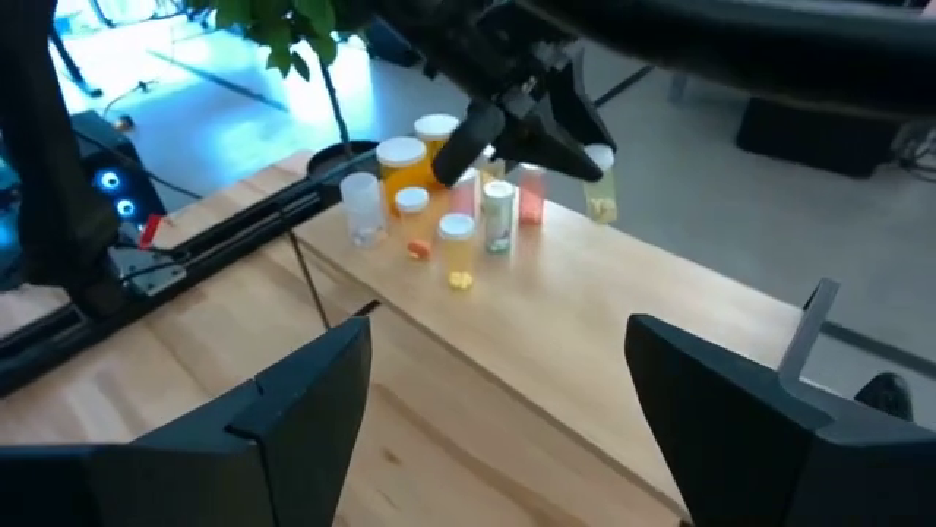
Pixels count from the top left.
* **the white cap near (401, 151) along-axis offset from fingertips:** 34.1 cm
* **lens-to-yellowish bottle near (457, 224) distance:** 35.1 cm
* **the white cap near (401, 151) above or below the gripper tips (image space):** above
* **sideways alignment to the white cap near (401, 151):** left by 6.9 cm
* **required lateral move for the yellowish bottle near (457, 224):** left
